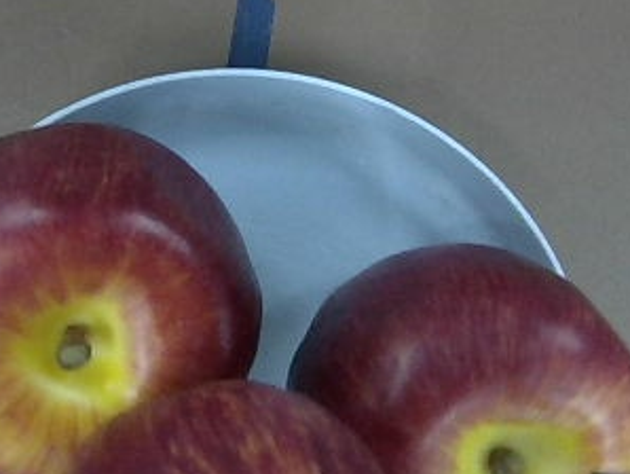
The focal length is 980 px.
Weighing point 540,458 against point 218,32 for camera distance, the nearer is point 540,458.
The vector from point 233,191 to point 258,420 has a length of 10 centimeters.
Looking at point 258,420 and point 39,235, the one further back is point 39,235.
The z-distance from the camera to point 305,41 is 25 centimeters.
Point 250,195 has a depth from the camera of 25 centimeters.
